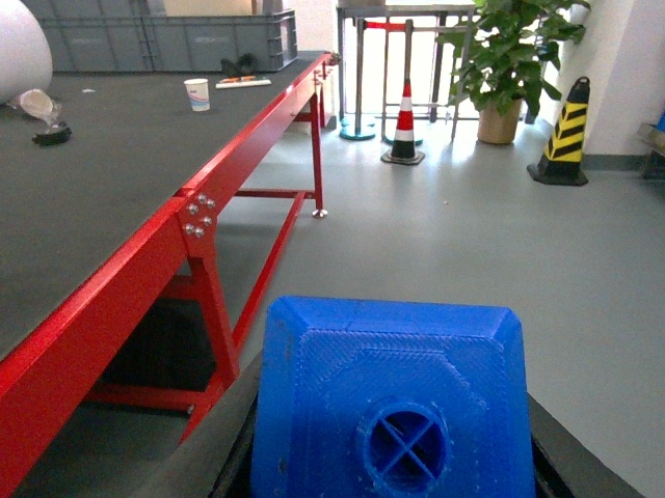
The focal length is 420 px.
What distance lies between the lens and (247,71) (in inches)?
69.69

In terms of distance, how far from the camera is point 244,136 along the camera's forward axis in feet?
3.528

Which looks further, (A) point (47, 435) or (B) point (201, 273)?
(B) point (201, 273)

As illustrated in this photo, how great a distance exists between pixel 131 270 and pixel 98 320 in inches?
3.74

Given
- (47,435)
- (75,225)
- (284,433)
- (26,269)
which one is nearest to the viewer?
(284,433)

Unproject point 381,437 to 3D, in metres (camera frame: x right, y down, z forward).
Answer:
(0.006, 0.027, 0.064)

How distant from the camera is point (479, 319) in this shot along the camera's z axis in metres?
0.069

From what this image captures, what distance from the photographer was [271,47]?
1.803 metres

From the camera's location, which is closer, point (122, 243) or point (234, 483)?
point (234, 483)

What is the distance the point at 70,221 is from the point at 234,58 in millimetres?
1416

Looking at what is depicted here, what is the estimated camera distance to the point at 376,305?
0.072 metres

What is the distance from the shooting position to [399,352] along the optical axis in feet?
0.211

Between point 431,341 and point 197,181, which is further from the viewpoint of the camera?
point 197,181

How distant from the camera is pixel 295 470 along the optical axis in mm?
63

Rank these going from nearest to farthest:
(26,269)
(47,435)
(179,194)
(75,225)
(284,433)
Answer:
(284,433)
(47,435)
(26,269)
(75,225)
(179,194)

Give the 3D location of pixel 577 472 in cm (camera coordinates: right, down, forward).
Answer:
(3.5, 3.2, 6.1)

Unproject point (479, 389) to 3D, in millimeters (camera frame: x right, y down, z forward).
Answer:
(21, 20, 64)

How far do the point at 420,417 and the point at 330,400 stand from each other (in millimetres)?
14

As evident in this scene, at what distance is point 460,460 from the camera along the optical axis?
0.208 feet

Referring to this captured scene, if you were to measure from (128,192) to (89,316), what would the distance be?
0.336 meters

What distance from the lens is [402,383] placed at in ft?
0.211

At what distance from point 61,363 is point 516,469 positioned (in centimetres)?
54.7
